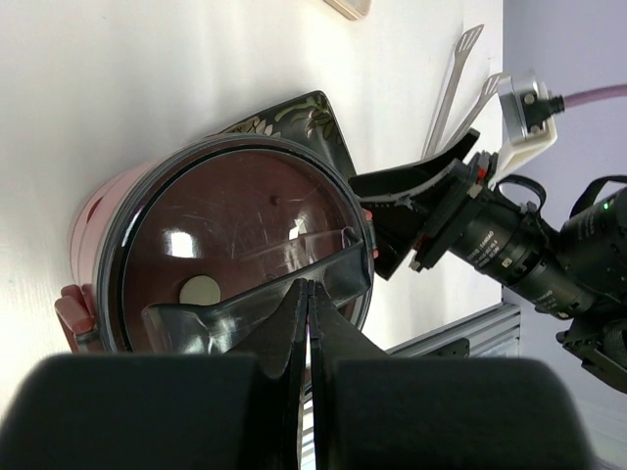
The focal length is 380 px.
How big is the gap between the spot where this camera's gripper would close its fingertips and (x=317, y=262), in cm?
3.0

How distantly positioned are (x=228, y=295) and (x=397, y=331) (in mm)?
476

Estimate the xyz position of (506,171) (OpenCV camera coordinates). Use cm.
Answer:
(13.1, -4.6, 26.0)

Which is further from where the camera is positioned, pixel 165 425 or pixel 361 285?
pixel 361 285

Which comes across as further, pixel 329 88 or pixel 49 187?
pixel 329 88

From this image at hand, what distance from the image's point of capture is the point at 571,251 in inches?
9.76

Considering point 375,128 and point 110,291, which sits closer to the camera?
point 110,291

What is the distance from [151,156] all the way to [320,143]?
203 millimetres

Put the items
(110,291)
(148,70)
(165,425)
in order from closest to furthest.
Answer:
(165,425), (110,291), (148,70)

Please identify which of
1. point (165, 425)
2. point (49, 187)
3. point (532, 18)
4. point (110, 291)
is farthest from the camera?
point (532, 18)

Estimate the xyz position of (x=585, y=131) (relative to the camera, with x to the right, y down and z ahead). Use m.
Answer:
(0.507, -0.201, 0.709)

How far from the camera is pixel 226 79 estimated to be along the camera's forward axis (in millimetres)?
418

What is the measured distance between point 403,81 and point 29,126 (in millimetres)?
481

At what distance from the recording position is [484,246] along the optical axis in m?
0.280

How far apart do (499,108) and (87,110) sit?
71.0 cm

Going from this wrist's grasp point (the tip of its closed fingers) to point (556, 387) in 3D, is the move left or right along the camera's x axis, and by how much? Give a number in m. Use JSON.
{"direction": "right", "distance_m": 0.023}

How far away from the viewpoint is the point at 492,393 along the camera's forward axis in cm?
3.2

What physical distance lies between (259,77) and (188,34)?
0.086 metres

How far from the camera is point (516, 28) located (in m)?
0.786

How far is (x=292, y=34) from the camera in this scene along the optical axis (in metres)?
0.462

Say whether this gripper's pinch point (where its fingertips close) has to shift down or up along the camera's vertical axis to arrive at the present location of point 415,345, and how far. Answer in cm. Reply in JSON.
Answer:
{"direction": "down", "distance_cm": 16.1}

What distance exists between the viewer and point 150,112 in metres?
0.375

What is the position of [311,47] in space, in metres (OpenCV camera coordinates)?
(-0.005, -0.241, 0.479)

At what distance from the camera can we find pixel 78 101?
338 millimetres

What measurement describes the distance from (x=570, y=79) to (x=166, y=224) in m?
0.836

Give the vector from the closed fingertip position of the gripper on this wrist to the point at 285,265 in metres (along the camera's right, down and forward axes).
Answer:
(-0.014, -0.005, 0.056)

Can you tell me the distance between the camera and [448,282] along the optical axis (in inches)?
27.26
